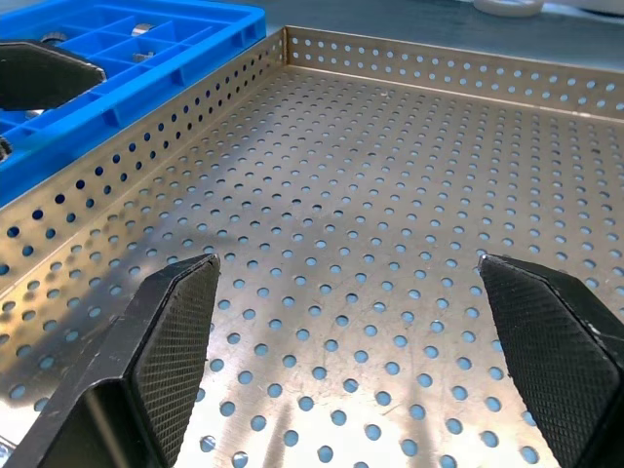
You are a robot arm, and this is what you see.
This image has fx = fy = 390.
**Question:** Less than 30 inches between the lens and the spot at (377, 195)?
**Answer:** Yes.

**Question:** Distance of the spot at (434, 264) from the lens in inches? Use a full sentence.
**Answer:** In camera coordinates, the spot at (434, 264) has a depth of 8.9 inches.

**Question:** Under 10 inches from the camera, the spot at (58, 329)?
**Answer:** Yes.

**Question:** Give an estimate of the distance between the spot at (58, 329) and the spot at (263, 330). Give it in inches. Use a full sentence.
**Answer:** The spot at (58, 329) and the spot at (263, 330) are 4.1 inches apart.

**Question:** Work out how much farther the spot at (291, 50) lies from the camera than the spot at (45, 92) does. Give it in inches. Use a full sentence.
**Answer:** The depth offset of the spot at (291, 50) relative to the spot at (45, 92) is 9.9 inches.

**Question:** What distance separates the spot at (79, 121) from the camera in inches? Use a full sentence.
**Answer:** The range from the camera to the spot at (79, 121) is 8.7 inches.

**Question:** Depth of the spot at (263, 330) from the viewer in inches? Use a full sentence.
**Answer:** Seen from the camera, the spot at (263, 330) lies at a depth of 7.7 inches.

